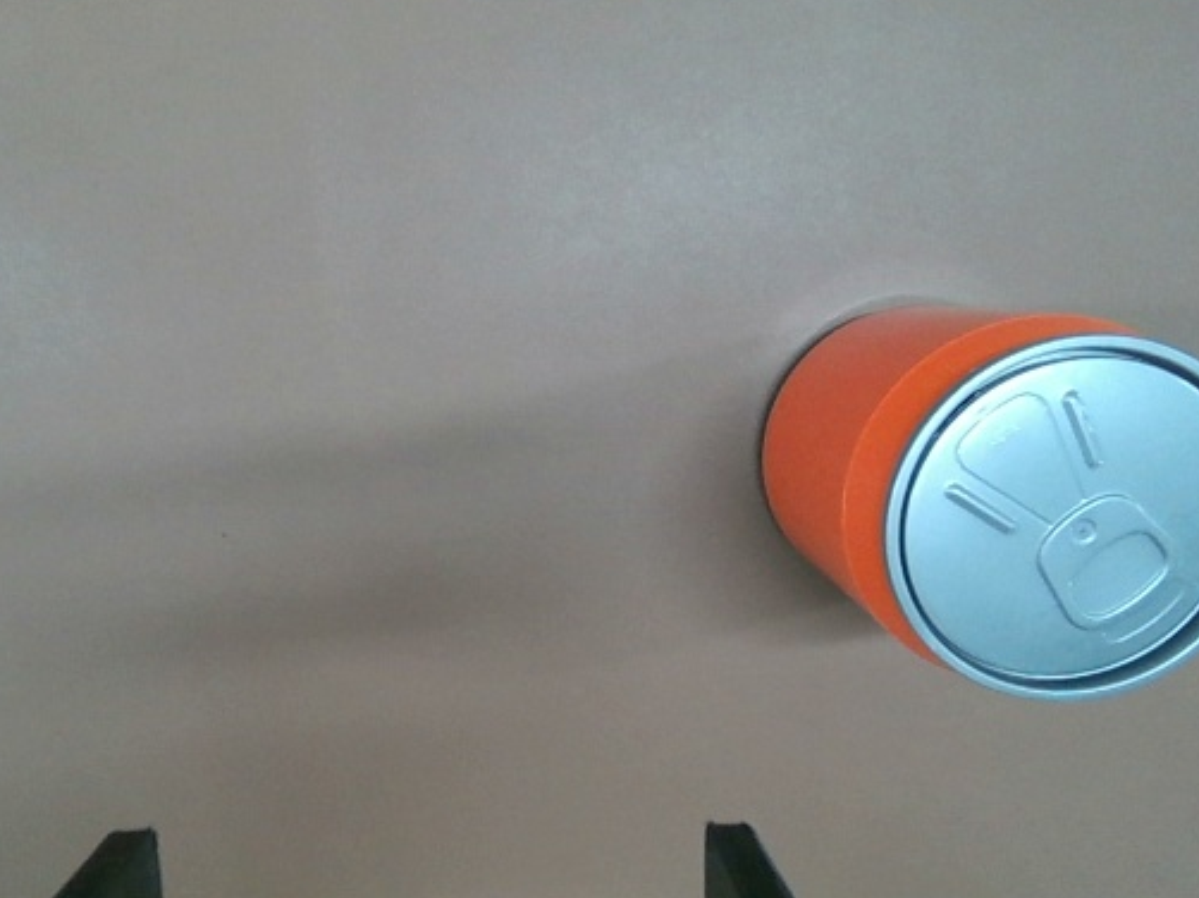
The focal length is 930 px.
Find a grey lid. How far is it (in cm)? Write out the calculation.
Location: (1071, 548)
Edge pixels: (1070, 337), (1070, 696)
Span in the image = 696 - 337 = 359 px
Real span ~ 16.1 cm
Distance = focal length * real span / span in the image = 930 * 16.1 / 359 = 41.7 cm
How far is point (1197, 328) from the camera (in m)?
0.571
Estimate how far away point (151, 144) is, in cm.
58.0
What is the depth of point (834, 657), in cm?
63.5
